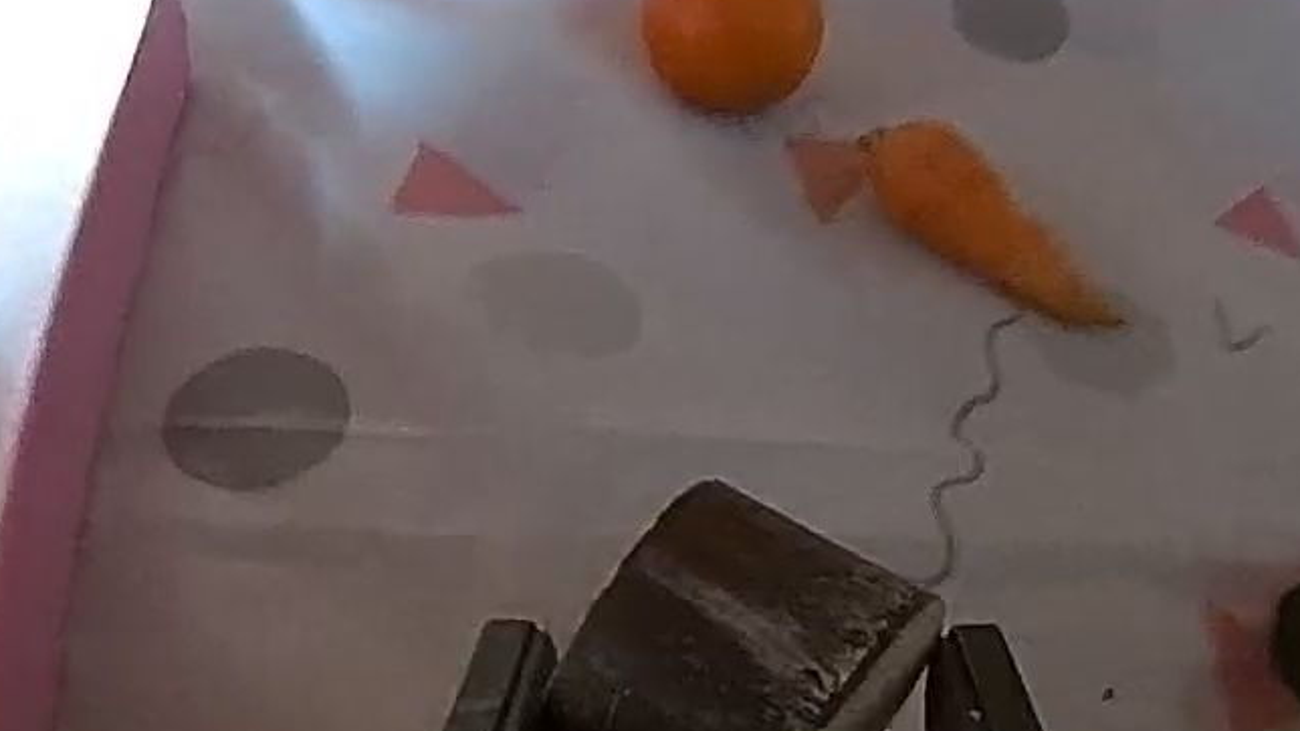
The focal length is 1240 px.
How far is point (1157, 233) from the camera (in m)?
0.256
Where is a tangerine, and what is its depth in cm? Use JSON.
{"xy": [729, 17], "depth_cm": 24.7}
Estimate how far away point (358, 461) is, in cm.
18.0
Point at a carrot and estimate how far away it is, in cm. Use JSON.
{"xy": [931, 182], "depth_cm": 23.7}
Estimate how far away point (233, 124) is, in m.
0.231
